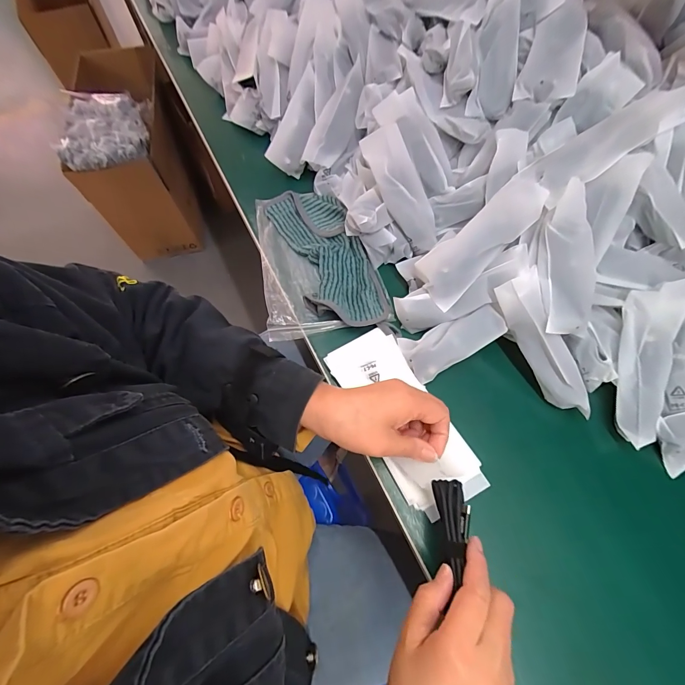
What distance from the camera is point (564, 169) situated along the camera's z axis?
353 millimetres

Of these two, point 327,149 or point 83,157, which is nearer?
point 327,149

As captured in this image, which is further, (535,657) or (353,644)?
(353,644)

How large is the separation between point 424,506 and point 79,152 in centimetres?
116.8

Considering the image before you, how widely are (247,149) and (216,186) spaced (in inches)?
34.20

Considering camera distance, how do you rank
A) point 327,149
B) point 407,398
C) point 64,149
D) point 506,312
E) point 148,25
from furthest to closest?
point 64,149 → point 148,25 → point 327,149 → point 506,312 → point 407,398

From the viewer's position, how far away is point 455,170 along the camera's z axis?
43.0 centimetres

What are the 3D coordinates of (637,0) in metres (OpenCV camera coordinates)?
(0.336, -0.390, 0.406)

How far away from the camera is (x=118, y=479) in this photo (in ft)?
0.587

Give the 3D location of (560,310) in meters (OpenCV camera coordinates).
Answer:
(0.210, -0.031, 0.342)

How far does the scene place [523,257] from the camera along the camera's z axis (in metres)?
0.370

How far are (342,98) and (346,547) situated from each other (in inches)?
23.12

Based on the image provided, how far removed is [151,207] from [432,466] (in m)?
1.168

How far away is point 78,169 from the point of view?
959 millimetres

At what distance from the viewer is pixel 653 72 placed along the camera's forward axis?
365mm

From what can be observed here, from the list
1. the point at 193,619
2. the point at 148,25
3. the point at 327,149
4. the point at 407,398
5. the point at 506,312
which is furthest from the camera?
the point at 148,25

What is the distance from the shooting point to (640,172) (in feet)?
1.113

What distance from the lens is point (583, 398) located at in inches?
13.74

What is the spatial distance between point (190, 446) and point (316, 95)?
0.486 m

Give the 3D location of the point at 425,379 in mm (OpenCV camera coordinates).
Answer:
(88, 40, 377)

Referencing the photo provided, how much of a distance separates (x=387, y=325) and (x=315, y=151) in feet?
0.826

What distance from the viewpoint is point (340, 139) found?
0.478 meters

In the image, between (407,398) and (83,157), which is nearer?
(407,398)
